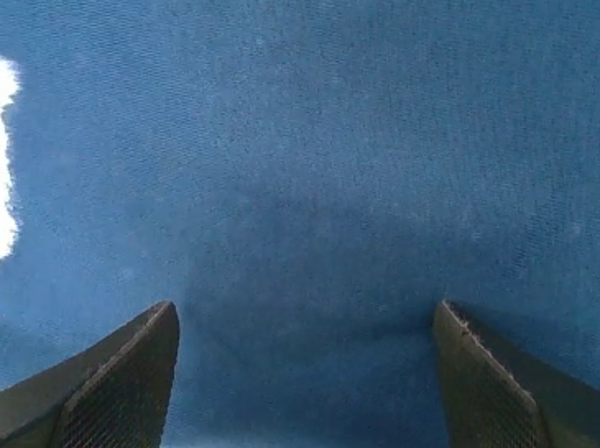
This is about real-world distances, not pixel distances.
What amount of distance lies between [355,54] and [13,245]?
10.8cm

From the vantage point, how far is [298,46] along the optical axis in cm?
14.5

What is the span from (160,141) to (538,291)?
9.6 cm

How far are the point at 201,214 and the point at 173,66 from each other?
0.04 metres

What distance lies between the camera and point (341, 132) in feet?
0.48

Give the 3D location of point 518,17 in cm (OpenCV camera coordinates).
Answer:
(4.4, -4.2, 12.9)

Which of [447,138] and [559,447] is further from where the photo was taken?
[447,138]

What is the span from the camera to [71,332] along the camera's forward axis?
0.597 feet

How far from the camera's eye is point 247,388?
170 millimetres

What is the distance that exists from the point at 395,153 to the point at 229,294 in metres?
0.06

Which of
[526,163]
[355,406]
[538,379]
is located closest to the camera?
[538,379]

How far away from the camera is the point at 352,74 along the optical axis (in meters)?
0.14

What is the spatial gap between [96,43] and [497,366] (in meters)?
0.12

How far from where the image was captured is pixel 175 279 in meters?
0.17

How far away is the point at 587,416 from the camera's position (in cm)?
8.2

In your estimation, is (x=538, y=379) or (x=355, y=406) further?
(x=355, y=406)

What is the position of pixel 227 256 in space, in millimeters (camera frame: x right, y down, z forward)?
(-18, 8, 161)

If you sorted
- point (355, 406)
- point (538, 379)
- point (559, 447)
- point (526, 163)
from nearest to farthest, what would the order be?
point (559, 447)
point (538, 379)
point (526, 163)
point (355, 406)

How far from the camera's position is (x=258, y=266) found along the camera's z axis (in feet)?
0.52

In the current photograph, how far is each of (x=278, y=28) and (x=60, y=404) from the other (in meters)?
0.09

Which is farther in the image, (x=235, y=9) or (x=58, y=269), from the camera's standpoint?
(x=58, y=269)

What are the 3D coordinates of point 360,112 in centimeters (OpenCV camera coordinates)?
(1.4, -2.5, 14.4)

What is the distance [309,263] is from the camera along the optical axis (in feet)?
0.51
